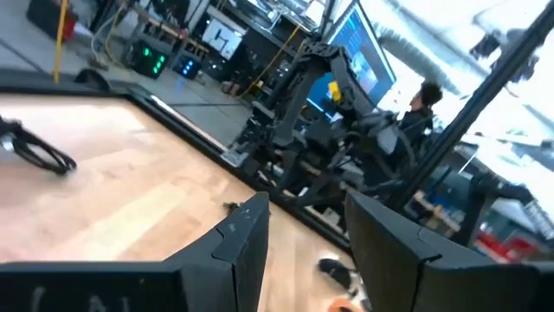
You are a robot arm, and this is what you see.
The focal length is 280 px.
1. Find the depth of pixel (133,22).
4059 millimetres
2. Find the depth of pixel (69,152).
393 millimetres
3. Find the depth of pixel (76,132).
446 millimetres
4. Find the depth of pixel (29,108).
423 millimetres
